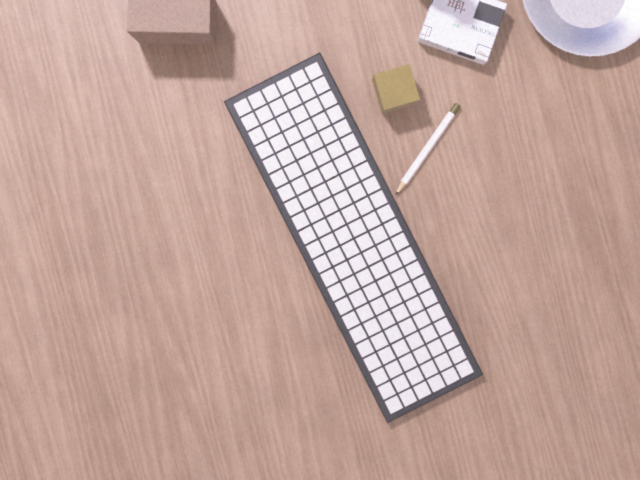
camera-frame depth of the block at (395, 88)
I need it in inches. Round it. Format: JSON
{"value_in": 46}

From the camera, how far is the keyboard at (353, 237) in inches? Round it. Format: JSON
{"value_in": 47}

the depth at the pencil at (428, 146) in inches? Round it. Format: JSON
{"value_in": 47}

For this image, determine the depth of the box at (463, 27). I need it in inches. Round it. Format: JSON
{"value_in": 46}

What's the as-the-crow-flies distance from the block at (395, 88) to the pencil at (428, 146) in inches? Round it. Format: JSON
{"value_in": 3}

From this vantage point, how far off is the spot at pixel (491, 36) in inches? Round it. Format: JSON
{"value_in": 46}

